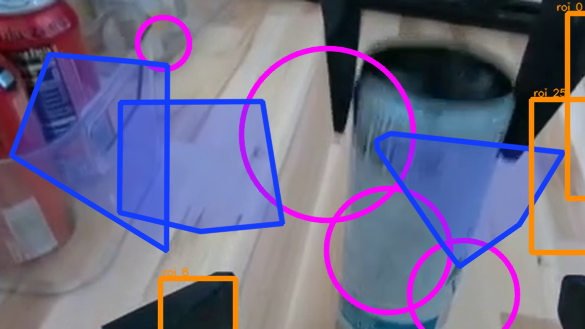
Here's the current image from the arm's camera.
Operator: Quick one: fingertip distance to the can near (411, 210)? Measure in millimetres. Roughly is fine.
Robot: Roughly 67 millimeters.
